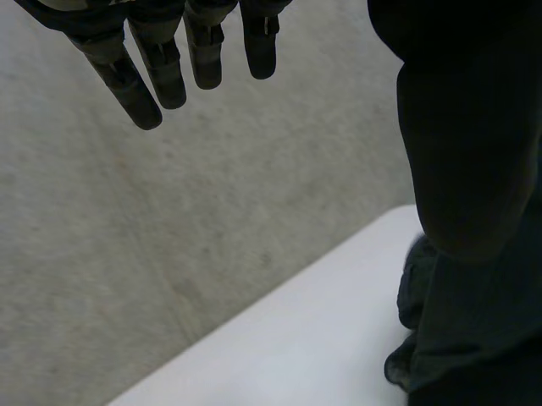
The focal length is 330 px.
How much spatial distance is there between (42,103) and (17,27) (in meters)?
0.121

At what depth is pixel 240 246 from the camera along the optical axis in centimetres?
71.2

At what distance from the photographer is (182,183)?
653 millimetres

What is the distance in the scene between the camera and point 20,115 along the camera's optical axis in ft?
1.724

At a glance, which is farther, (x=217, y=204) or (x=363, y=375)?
(x=217, y=204)

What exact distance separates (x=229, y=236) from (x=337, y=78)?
0.503m

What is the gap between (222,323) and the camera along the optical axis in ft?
2.240

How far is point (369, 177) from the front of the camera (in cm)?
91.2

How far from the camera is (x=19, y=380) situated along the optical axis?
1.684 feet

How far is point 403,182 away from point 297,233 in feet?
1.318

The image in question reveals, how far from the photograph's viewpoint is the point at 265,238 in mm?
742

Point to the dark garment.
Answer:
(457,339)

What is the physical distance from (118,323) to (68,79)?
43.1 cm

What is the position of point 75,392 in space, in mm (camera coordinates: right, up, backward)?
(-327, -311, -550)

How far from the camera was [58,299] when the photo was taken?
0.543 meters

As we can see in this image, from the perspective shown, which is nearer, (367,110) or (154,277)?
(154,277)

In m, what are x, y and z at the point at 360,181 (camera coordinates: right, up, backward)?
(0.238, 0.066, -0.893)

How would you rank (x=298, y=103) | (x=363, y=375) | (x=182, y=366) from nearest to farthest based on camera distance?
(x=363, y=375)
(x=182, y=366)
(x=298, y=103)
